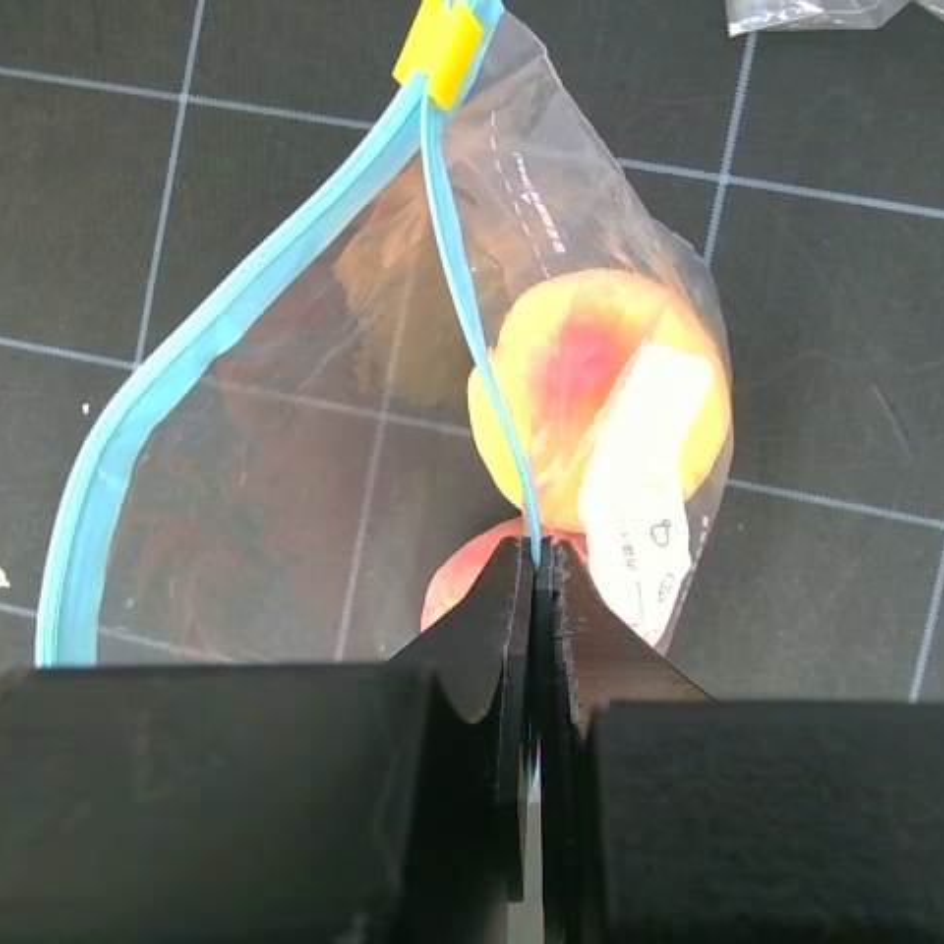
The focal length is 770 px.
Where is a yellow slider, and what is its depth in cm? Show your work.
Pixel: (445, 48)
Opposite edges: (408, 37), (471, 63)
Size in the image = √((471 - 408)² + (63 - 37)²) = 68 px
Physical size ≈ 1.1 cm
Depth = focal length · physical size / size in the image = 770 · 1.1 / 68 = 12.5 cm
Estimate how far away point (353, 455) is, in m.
0.301
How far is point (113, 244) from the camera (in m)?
0.305
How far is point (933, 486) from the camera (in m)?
0.273
